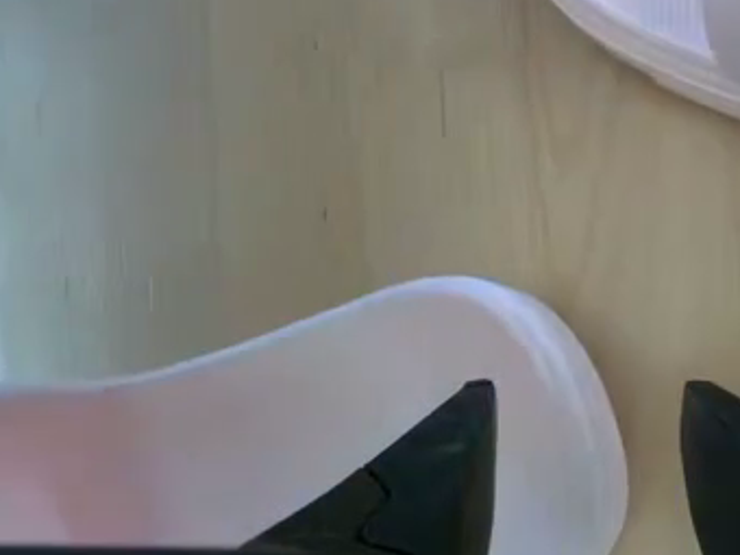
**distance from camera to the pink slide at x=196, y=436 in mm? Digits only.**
187

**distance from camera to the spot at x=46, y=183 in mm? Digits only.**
252

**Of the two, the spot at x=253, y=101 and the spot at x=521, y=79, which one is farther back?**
spot at x=253, y=101

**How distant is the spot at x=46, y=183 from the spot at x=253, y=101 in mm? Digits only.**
85

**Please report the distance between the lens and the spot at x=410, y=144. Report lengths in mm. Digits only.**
183

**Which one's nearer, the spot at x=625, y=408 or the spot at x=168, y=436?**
spot at x=625, y=408

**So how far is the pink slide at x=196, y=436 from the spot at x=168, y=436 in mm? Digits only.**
8

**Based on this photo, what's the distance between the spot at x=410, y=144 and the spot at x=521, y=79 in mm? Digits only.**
33

